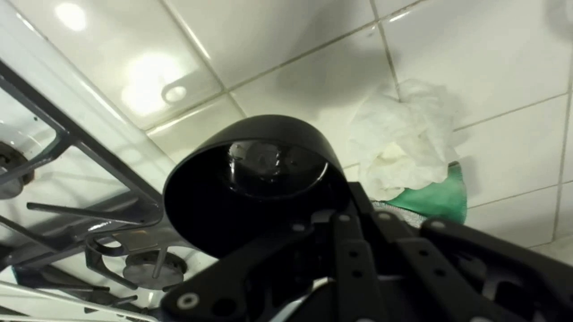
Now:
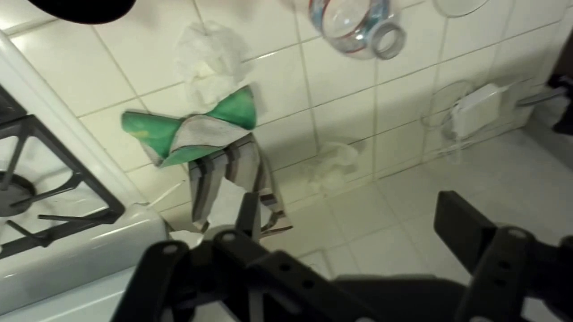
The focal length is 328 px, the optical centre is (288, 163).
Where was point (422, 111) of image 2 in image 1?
out of view
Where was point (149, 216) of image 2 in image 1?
hidden
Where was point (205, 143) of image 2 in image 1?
hidden
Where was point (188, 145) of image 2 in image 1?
hidden
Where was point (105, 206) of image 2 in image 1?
hidden
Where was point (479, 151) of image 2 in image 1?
out of view
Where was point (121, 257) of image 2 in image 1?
out of view
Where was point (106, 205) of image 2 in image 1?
hidden
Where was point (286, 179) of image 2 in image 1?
hidden
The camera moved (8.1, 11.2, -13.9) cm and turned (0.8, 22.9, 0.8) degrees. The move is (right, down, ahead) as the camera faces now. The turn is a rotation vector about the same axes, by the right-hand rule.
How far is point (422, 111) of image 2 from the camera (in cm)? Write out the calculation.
In image 1: out of view, so can't triangulate
Estimated depth ~ 61.9 cm
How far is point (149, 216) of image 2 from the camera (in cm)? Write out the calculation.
In image 1: hidden, so can't triangulate
Estimated depth ~ 59.6 cm
